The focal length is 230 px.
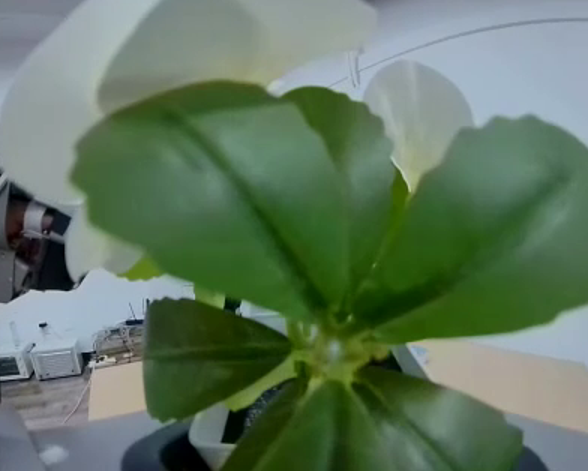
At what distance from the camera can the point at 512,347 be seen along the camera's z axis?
48.0 centimetres

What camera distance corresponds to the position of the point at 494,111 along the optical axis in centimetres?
64.2

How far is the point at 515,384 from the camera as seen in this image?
295 mm

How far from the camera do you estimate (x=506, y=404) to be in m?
0.242

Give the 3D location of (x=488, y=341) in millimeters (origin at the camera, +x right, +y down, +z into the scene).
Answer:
(666, 334, 546)

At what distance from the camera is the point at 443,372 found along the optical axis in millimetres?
408

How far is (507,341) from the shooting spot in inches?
19.66

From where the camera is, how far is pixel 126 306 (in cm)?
187.2

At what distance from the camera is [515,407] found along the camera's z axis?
22.6 centimetres

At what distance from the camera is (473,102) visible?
2.322 feet
